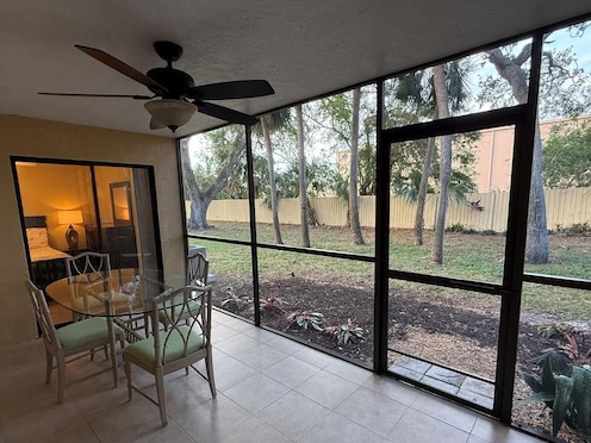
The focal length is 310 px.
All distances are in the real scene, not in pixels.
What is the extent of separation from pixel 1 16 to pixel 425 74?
2.44 metres

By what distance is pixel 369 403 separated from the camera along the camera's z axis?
207 cm

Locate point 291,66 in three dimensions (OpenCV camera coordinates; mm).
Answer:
(-25, -1053, 2205)

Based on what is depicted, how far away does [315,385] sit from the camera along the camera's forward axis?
2305 mm

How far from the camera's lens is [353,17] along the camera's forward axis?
1652 millimetres

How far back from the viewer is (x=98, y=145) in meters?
3.71

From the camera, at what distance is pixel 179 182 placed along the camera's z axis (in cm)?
441

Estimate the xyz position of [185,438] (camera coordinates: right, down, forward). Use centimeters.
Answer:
(-68, 134, 179)

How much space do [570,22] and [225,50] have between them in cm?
188

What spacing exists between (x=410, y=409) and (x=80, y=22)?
298cm

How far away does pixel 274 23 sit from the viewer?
1698mm

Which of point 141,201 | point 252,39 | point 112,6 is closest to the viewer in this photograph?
point 112,6

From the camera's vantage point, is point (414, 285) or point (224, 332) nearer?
point (414, 285)

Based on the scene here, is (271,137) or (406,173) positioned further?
(271,137)

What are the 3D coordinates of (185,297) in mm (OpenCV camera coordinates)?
(-741, 520, 2044)

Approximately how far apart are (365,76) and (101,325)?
2.82m

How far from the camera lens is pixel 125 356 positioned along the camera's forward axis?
2.10 meters

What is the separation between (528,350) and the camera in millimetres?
1900

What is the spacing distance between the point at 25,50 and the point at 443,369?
3519 millimetres

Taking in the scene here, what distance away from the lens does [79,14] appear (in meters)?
1.59

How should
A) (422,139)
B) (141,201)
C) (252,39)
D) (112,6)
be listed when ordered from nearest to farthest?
(112,6), (252,39), (422,139), (141,201)

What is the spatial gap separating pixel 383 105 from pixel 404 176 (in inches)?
22.2

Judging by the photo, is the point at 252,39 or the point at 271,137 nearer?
the point at 252,39
